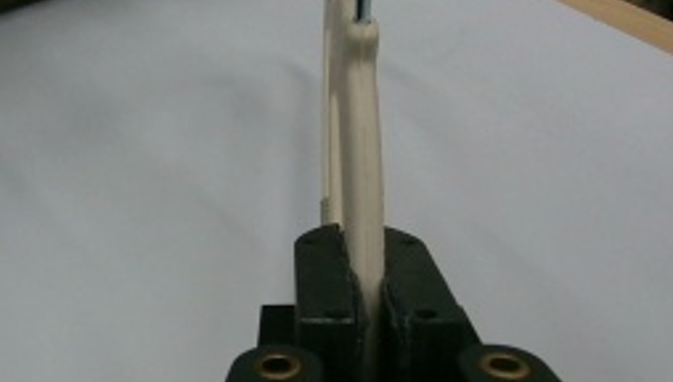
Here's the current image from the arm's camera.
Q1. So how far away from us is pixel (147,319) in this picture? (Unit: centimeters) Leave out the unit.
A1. 21.8

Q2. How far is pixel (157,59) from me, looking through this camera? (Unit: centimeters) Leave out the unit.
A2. 34.1

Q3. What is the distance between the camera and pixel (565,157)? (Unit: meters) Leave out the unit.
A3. 0.317

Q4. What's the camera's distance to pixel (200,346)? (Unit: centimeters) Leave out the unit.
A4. 21.2

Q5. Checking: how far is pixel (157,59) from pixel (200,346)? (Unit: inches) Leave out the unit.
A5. 7.7

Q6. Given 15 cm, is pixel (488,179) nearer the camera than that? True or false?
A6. False.

